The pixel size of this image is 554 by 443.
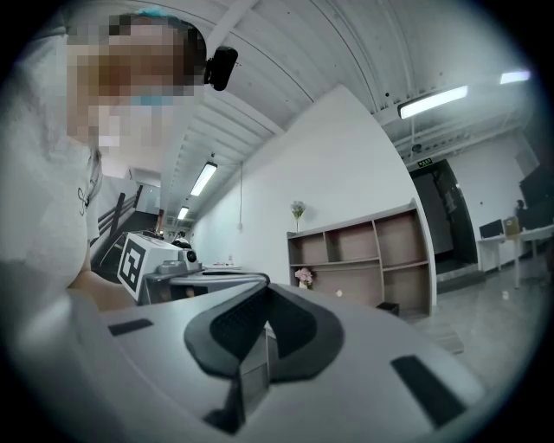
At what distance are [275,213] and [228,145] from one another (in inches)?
59.62

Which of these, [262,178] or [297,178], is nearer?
[297,178]

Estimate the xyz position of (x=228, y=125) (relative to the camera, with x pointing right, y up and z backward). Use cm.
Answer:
(-63.8, 139.8, -159.9)

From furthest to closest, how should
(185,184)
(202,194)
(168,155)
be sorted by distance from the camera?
(202,194)
(185,184)
(168,155)

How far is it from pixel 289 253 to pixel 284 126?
1.716m

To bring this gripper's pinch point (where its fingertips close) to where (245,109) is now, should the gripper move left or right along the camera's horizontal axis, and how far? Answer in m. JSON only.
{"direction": "left", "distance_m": 0.327}

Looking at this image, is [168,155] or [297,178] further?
[168,155]

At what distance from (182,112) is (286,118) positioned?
55.89 inches

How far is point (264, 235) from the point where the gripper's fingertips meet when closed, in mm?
1404

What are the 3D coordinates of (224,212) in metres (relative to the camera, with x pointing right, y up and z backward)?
(-0.952, 0.167, -2.487)

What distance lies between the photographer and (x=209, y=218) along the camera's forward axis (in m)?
3.206

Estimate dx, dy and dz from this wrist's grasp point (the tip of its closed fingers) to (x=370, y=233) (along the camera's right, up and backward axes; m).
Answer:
(0.637, -0.026, -0.616)

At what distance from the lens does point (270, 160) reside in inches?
66.56

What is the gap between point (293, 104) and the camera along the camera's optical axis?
4.501 feet

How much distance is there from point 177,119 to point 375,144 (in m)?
2.249

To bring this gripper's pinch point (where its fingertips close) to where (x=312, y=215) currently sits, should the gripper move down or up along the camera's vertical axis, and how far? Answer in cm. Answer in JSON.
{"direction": "up", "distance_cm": 9.6}

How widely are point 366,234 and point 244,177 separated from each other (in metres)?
1.970

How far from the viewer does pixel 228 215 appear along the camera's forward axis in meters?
2.317

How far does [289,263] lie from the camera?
3.198 ft

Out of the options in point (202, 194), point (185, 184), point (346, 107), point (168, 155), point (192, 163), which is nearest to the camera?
point (346, 107)

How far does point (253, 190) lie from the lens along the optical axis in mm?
1863

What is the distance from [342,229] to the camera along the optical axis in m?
0.819

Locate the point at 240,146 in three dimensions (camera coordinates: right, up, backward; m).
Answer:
(-0.554, 1.263, -2.013)

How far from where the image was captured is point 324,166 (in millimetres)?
1077

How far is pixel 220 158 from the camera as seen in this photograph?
2.202 m

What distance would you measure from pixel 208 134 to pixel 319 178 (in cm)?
181.8

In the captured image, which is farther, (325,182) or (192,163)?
(192,163)
